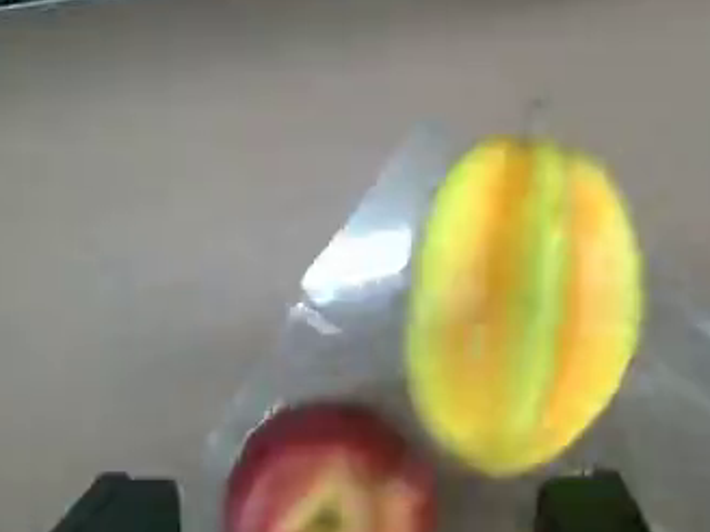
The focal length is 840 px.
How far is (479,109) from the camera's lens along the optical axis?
447 millimetres

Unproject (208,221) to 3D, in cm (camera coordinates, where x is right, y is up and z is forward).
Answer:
(-7.6, 2.4, 44.7)

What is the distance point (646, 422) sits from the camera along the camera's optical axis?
443 millimetres

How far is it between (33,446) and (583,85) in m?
0.347

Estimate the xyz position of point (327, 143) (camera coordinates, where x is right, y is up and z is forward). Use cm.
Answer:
(-1.4, 6.6, 44.7)

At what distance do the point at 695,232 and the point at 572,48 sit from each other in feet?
0.399

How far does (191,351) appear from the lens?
0.445m

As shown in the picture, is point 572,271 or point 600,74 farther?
point 600,74

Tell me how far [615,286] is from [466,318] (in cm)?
4.5

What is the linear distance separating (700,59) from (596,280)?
0.268 m

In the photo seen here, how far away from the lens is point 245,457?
298 millimetres

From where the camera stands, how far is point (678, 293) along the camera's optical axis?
0.444 m

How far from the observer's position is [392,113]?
17.61 inches

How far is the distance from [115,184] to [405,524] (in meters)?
0.251

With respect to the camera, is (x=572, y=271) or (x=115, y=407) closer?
(x=572, y=271)

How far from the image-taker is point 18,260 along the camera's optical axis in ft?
1.467

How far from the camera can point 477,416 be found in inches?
9.70

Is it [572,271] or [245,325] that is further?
[245,325]

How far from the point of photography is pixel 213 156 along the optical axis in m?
0.447

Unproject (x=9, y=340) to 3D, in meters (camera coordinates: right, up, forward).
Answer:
(-0.177, -0.038, 0.446)

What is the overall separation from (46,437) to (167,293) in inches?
3.77
